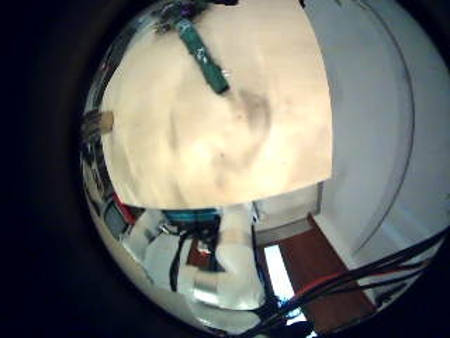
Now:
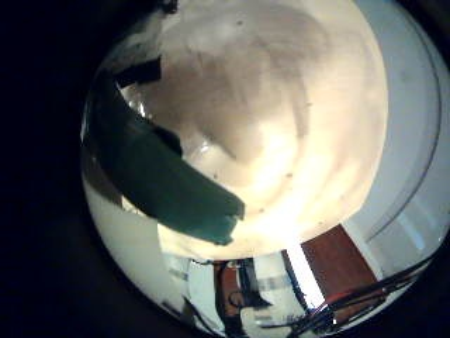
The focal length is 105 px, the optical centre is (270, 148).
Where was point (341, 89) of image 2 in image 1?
[281, 69]
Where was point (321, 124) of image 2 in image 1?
[270, 80]
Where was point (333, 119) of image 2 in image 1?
[277, 79]
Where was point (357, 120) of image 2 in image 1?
[293, 83]
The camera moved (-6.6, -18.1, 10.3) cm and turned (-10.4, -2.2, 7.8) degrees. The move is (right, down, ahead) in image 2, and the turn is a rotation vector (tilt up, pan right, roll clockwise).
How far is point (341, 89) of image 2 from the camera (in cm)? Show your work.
Same point in image 1: (281, 69)
Lens distortion: too large to triangulate
Depth ≈ 8.5 cm
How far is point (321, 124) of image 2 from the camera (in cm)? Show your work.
Same point in image 1: (270, 80)
Lens distortion: too large to triangulate
Depth ≈ 9.5 cm
